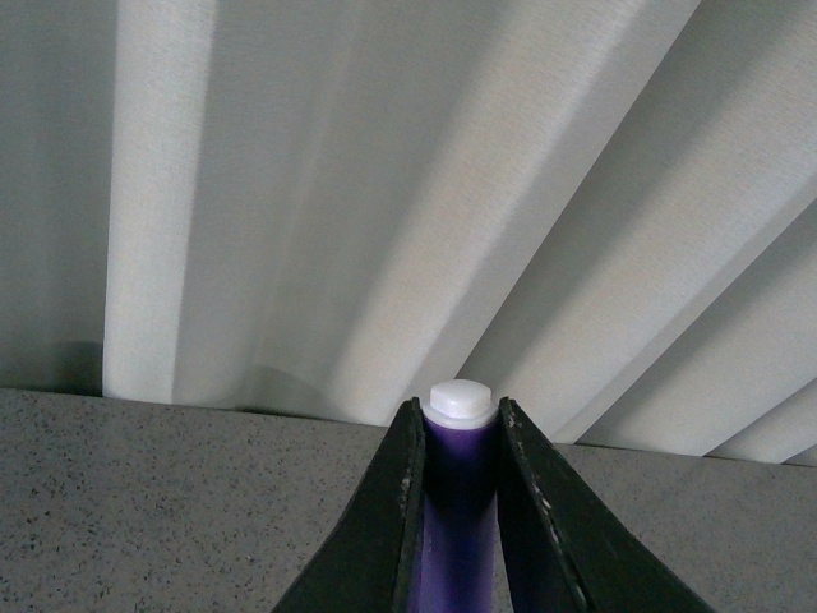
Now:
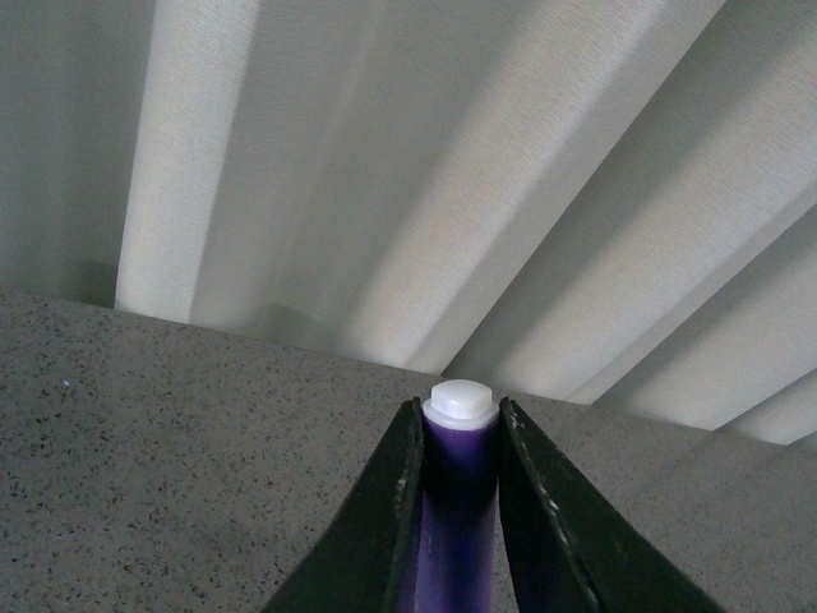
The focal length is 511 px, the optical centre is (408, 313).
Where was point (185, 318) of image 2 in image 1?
[169, 398]
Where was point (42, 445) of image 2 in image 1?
[32, 545]
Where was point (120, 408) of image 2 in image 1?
[107, 498]
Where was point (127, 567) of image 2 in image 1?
out of view
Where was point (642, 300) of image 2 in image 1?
[608, 349]
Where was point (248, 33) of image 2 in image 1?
[194, 163]
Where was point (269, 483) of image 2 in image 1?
[251, 560]
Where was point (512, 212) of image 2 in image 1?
[466, 286]
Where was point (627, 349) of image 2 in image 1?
[601, 391]
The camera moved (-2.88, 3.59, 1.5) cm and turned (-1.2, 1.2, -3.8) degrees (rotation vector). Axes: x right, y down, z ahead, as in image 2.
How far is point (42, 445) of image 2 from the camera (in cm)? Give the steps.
Same point in image 1: (32, 545)
Lens distortion: small
Corrected for the turn = (32, 545) rotated by (1.2, -1.2, 3.8) degrees = (4, 510)
Disparity in y = 510 − 445 = 65 px
Pixels from centre = 510 − 313 = 197 px
Depth = (focal length × move down − pixels from centre × move ahead) ÷ disparity = (511 × 3.59 − 197 × 1.5) ÷ 65 = (1834.49 − 295.5) ÷ 65 = 1538.99 ÷ 65 = 23.7 cm
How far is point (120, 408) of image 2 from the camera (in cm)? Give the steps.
Same point in image 1: (107, 498)
Lens distortion: small
Corrected for the turn = (107, 498) rotated by (1.2, -1.2, 3.8) degrees = (83, 468)
Disparity in y = 468 − 408 = 60 px
Pixels from centre = 468 − 313 = 155 px
Depth = (focal length × move down − pixels from centre × move ahead) ÷ disparity = (511 × 3.59 − 155 × 1.5) ÷ 60 = (1834.49 − 232.5) ÷ 60 = 1601.99 ÷ 60 = 26.7 cm
